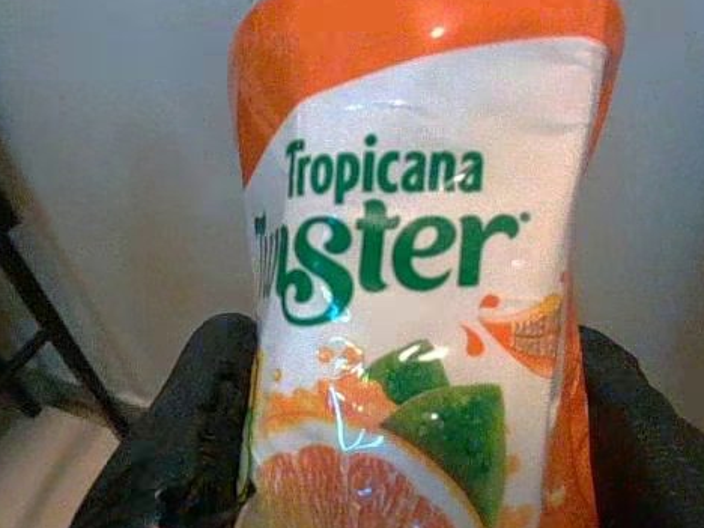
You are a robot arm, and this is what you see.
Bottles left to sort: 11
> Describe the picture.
A close-up shows an orange and white Tropicana Twister bottle with citrus fruit and green leaves on its label, between two black gripper fingers in front of a plain grey surface.
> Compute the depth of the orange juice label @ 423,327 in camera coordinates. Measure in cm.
Around 6.1 centimeters.
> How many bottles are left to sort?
11 bottles
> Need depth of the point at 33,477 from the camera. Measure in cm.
Around 85.8 centimeters.
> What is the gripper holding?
The gripper is holding a Tropicana Twister bottle between its two black fingers.
